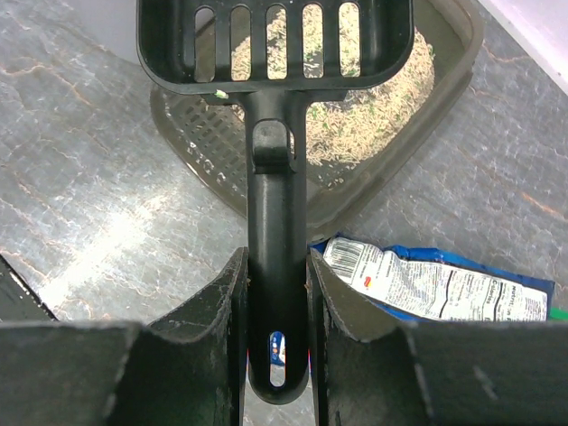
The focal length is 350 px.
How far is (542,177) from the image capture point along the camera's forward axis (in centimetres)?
48.8

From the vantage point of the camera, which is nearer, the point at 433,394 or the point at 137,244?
the point at 433,394

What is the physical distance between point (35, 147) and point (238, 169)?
25.2 centimetres

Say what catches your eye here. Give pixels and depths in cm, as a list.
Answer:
- scoop (277, 203): 12.8 cm

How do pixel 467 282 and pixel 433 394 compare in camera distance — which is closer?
pixel 433 394

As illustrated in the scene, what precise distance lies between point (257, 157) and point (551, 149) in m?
0.54

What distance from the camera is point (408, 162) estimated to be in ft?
1.53

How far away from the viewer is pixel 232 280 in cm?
10.8

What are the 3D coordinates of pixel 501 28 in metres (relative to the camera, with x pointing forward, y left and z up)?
(0.514, -0.320, 0.271)

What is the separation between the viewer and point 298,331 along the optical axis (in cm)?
12.5

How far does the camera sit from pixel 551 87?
51.0cm

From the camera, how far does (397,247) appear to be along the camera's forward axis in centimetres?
39.7

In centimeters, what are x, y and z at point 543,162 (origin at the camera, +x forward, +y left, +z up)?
(49.1, -36.4, 7.0)

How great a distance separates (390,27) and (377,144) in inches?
12.91

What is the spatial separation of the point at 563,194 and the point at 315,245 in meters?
0.37

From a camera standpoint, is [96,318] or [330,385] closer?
[330,385]

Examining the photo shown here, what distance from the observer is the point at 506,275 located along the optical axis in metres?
0.37

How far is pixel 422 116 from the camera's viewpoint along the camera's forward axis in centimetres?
38.0
